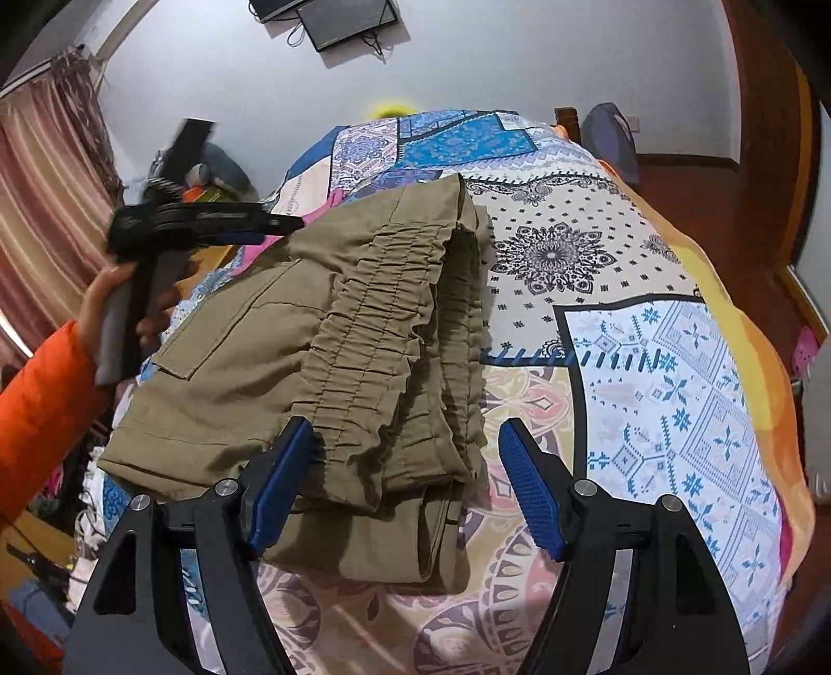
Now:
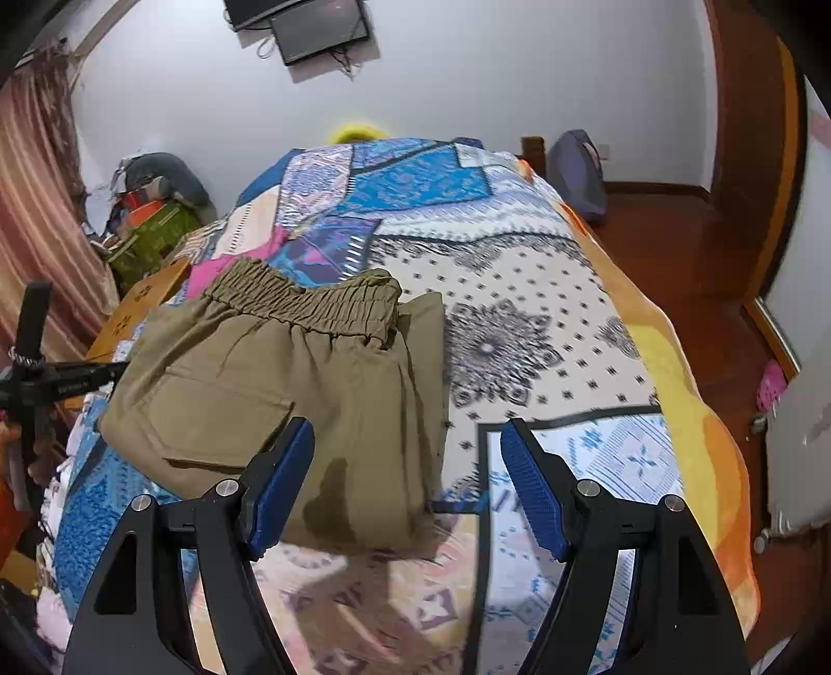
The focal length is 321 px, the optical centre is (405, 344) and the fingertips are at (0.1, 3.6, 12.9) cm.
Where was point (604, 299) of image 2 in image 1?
[644, 223]
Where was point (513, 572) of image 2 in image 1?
[607, 419]
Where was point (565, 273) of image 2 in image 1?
[609, 204]
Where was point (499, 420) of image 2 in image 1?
[571, 303]
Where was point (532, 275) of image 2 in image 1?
[581, 205]
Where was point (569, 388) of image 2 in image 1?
[625, 279]
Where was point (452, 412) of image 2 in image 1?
[530, 297]
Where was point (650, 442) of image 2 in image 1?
[699, 321]
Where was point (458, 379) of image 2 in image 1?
[530, 276]
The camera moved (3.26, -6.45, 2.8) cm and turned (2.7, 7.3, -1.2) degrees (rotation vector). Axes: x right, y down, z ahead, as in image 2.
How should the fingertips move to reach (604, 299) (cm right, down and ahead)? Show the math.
In image 1: (644, 223)
Lens distortion: too large to triangulate
Estimated depth: about 24.0 cm
Right of the camera: about 17.5 cm
Down from the camera: about -4.0 cm
From the fingertips = (right, down, depth) - fingertips = (17.5, -4.0, 24.0) - (0.1, 3.6, 12.9) = (17.4, -7.6, 11.1) cm
Between the fingers? no
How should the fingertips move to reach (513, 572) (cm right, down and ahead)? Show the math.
In image 1: (607, 419)
Lens distortion: too large to triangulate
Estimated depth: about 12.2 cm
Right of the camera: about 5.4 cm
Down from the camera: about 11.2 cm
From the fingertips = (right, down, depth) - fingertips = (5.4, 11.2, 12.2) - (0.1, 3.6, 12.9) = (5.3, 7.6, -0.7) cm
Between the fingers? no
